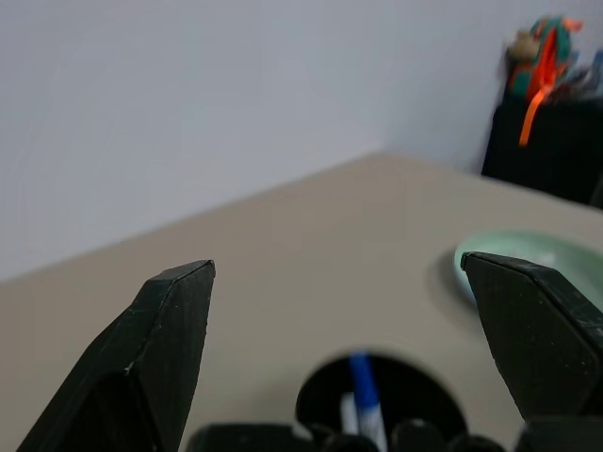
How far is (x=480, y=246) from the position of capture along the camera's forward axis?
464 millimetres

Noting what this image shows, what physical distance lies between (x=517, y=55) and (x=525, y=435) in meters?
1.233

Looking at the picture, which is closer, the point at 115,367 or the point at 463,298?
the point at 115,367

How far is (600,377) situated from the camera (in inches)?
2.45

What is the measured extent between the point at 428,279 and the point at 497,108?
901mm

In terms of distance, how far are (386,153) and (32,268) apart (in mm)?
668

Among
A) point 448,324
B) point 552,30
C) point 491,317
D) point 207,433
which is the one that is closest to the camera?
point 207,433

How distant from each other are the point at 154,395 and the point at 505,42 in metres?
1.271

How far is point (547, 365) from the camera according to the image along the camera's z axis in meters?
0.071

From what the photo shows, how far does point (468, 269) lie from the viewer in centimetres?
10.2

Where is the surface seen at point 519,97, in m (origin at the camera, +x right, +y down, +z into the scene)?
(0.629, -0.378, 1.059)

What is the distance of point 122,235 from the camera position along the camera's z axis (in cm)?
53.2

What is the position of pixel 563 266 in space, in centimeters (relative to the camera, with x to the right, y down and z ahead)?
(31.6, 4.6, 44.2)

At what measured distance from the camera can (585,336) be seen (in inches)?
2.43

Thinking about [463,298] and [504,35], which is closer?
[463,298]

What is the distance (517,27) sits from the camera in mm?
1040

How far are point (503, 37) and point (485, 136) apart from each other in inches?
11.27

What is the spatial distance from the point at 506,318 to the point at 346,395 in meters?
0.151

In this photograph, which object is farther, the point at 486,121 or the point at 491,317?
the point at 486,121

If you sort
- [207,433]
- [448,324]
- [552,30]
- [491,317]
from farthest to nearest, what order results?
[552,30], [448,324], [491,317], [207,433]

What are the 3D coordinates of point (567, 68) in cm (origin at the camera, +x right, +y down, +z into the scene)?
(75.2, -45.3, 103.3)

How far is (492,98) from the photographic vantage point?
110.8 centimetres

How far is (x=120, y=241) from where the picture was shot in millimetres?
500
